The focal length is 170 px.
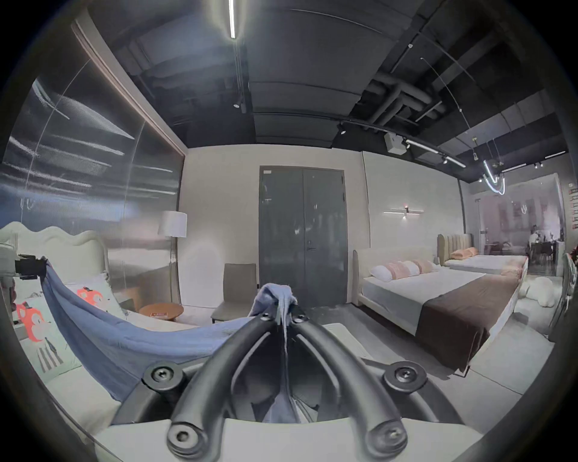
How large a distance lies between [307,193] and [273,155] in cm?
85.3

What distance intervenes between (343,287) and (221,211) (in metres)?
2.34

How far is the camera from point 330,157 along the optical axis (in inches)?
109.07

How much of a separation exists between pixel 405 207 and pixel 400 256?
3.368ft

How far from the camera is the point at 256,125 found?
2.19 m

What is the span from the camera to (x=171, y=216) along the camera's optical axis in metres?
1.66

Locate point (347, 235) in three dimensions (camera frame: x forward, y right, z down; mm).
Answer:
(2716, 956, 56)

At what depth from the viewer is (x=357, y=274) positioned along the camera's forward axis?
2.51m

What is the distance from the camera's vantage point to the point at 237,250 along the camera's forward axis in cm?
250.3

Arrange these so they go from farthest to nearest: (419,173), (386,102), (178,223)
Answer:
1. (419,173)
2. (386,102)
3. (178,223)

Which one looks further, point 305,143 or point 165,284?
point 305,143

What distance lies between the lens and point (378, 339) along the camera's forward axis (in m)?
1.47

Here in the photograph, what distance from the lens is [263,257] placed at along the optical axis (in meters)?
2.55

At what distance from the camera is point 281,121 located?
2118mm

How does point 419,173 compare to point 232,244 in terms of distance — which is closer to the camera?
point 232,244

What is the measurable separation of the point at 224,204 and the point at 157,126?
1581 mm

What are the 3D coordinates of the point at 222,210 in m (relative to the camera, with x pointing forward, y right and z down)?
(2.513, -1.025, -0.330)

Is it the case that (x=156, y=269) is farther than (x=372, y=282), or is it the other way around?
(x=372, y=282)

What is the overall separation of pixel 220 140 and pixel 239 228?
1628 millimetres

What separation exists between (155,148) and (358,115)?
362.0 centimetres

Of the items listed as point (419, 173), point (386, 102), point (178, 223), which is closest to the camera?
point (178, 223)

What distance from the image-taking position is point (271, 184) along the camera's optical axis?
2629mm

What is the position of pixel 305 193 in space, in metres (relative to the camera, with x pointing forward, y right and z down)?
(2.681, 0.259, -0.619)
